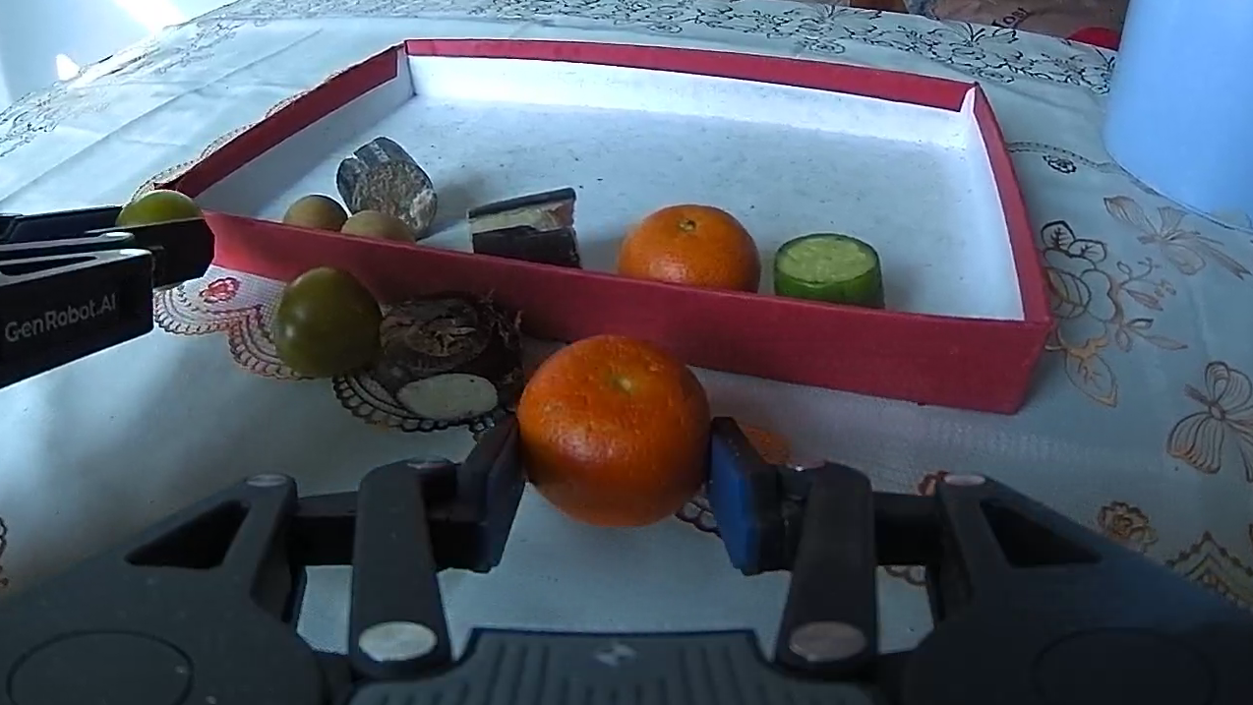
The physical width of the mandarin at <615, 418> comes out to 3.5 cm.
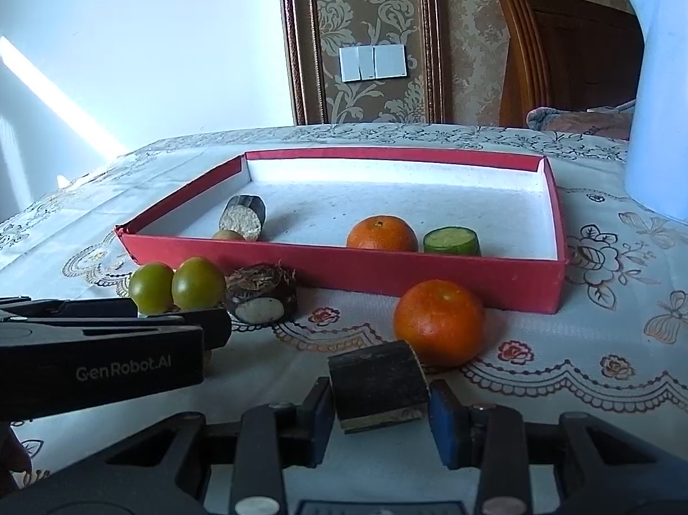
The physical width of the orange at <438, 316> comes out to 4.1 cm.
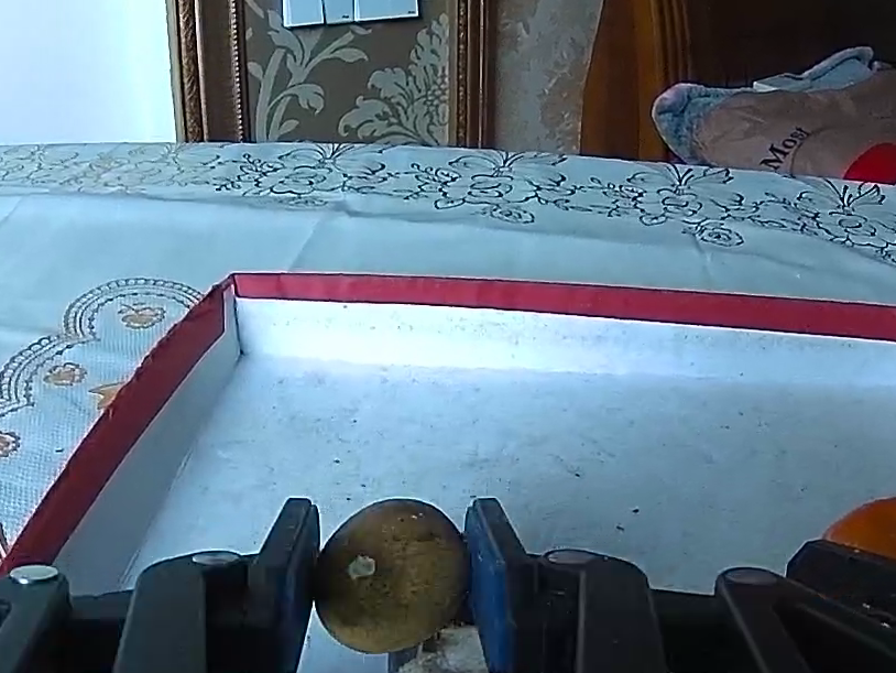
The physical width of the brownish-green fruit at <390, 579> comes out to 2.8 cm.
